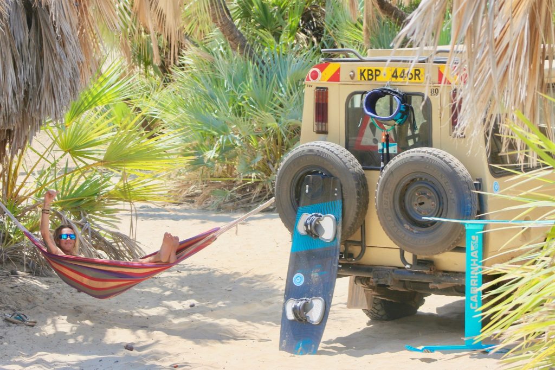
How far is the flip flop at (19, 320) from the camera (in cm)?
1149.2
